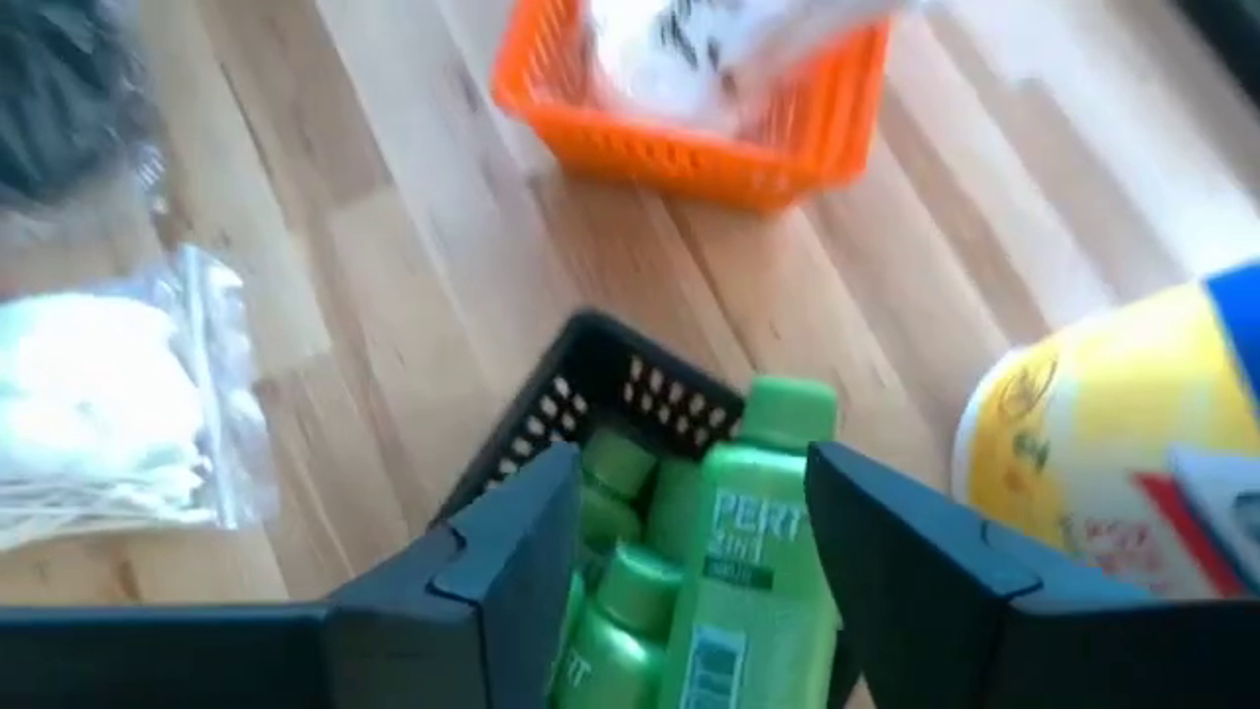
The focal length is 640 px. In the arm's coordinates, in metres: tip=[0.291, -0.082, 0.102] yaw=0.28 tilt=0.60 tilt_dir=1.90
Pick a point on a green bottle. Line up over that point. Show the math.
Green bottle: at (751, 552)
Spot straight below the gripper: (691, 475)
Gap right in the image ≈ 0.013 m
Gap up in the image ≈ -0.017 m
Image right, in the arm's axes = (cos(yaw), sin(yaw)) = (cos(0.28), sin(0.28)) = (0.961, 0.276)
Image up, in the arm's axes = (-sin(yaw), cos(yaw)) = (-0.276, 0.961)
Move = gap right × image right + gap up × image up = 0.013 × (0.961, 0.276) + (-0.017) × (-0.276, 0.961) = (0.017, -0.013) m
New position = tip + move = (0.291, -0.082) + (0.017, -0.013) = (0.308, -0.095) m
Length of the move = √(0.017² + (-0.013)²) = 0.021 m
Lined up before moving (within 0.02 m)? 0.021 ≥ 0.02, so no
